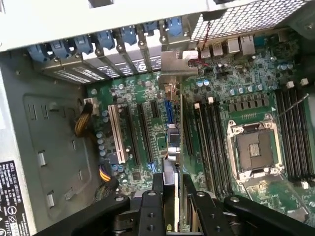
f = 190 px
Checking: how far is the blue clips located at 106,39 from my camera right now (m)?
0.165 metres
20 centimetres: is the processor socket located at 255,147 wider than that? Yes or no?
no
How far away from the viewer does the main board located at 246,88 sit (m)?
0.284 metres
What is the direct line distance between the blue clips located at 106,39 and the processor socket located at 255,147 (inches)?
9.9 inches
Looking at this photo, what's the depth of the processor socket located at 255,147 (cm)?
28.8 centimetres
